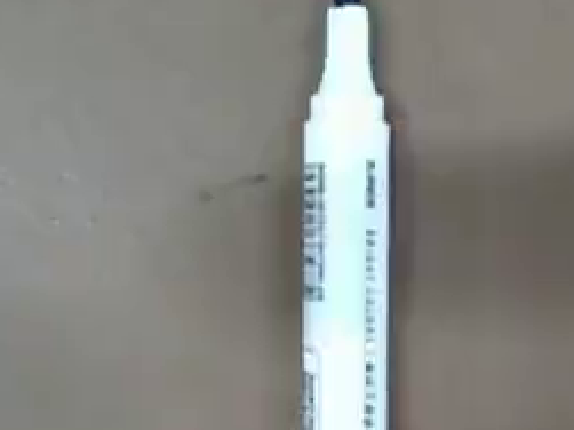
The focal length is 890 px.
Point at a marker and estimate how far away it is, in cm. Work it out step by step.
Position in the image: (348, 351)
Edges: (303, 351), (389, 351)
Apparent size = 389 − 303 = 86 px
Actual size ≈ 1.5 cm
Distance from the camera = focal length × actual size / apparent size = 890 × 1.5 / 86 = 15.5 cm
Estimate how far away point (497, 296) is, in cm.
16.6
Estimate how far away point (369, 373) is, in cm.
15.6
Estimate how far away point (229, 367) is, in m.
0.167
